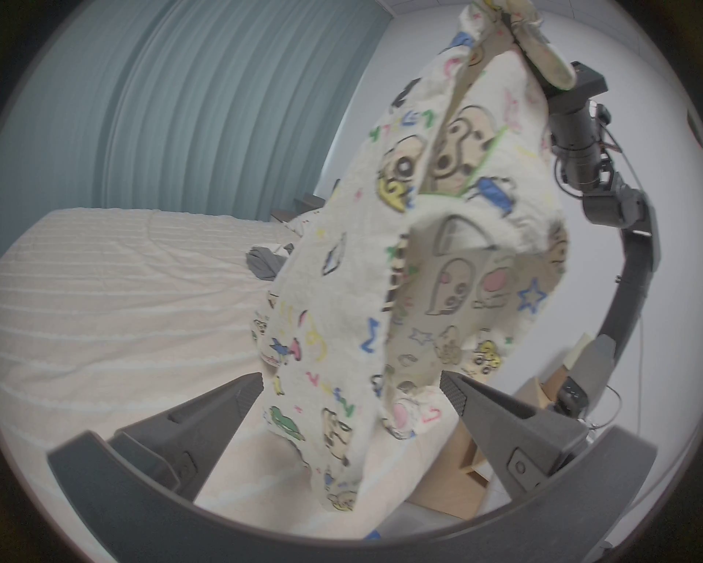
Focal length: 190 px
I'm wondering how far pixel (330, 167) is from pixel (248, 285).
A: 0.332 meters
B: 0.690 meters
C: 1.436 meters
C
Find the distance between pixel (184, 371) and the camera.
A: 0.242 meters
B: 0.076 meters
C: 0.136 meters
A
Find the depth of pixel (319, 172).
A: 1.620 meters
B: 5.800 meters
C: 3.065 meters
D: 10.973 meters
A
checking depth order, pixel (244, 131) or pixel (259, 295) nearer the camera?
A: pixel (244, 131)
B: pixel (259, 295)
B
